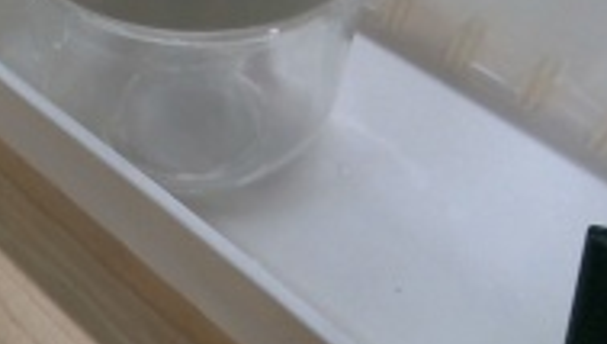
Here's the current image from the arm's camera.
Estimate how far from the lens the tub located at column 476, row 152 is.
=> Around 22.2 centimetres.
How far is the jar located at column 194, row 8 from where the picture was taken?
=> Somewhere near 12.9 centimetres.
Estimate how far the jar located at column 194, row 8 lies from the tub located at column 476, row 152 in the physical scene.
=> My estimate is 12.0 centimetres.
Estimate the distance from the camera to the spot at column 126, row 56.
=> Depth: 16.6 centimetres.
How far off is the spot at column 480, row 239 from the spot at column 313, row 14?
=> About 9.2 centimetres apart.
